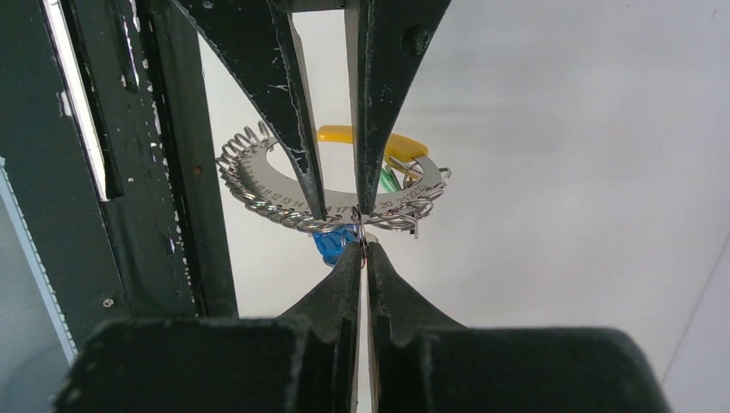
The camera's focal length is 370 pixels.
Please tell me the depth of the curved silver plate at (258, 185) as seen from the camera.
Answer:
Looks like 18.0 centimetres.
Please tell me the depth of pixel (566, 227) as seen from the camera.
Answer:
Looks like 46.5 centimetres.
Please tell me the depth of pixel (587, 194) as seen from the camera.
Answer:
Looks like 45.3 centimetres.
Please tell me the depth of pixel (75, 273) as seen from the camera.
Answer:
Looks like 33.6 centimetres.
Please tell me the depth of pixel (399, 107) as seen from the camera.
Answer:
Looks like 11.0 centimetres.
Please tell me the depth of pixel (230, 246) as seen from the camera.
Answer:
Looks like 37.0 centimetres.
